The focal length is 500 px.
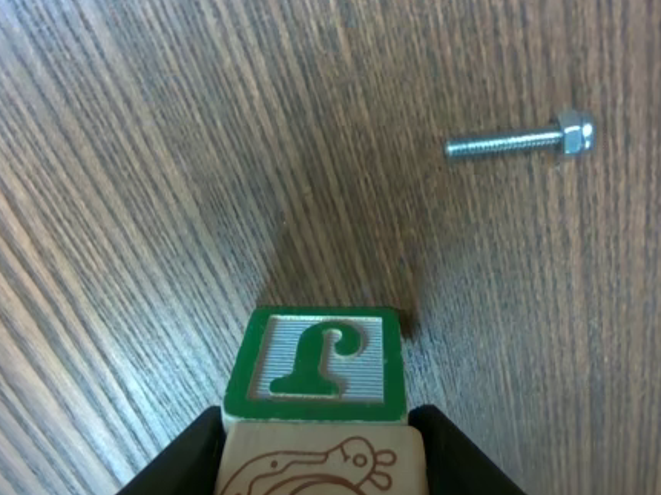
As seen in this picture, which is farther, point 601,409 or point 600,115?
point 601,409

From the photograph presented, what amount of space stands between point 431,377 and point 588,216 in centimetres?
4.7

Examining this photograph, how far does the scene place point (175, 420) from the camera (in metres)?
0.121

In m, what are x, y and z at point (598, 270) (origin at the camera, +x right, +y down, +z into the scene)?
(0.052, 0.005, 0.096)

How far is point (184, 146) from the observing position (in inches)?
3.44

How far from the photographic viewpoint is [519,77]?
8.0 cm

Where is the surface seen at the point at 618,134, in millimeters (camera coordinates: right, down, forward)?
(48, -19, 84)

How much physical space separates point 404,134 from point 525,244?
0.032 metres

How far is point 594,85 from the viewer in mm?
80

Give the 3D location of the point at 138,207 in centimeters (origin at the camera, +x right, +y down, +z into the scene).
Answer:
(-3.6, -0.7, 9.4)

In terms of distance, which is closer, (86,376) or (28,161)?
(28,161)

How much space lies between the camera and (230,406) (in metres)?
0.080

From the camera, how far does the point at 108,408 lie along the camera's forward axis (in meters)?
0.121

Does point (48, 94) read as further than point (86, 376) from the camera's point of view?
No

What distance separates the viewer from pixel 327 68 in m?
0.080

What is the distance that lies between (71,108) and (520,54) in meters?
0.075

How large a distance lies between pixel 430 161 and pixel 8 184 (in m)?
0.078

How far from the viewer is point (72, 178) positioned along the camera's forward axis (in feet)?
0.299

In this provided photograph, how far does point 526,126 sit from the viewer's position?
0.273 ft

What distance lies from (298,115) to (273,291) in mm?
36

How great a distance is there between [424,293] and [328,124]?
3.9 cm
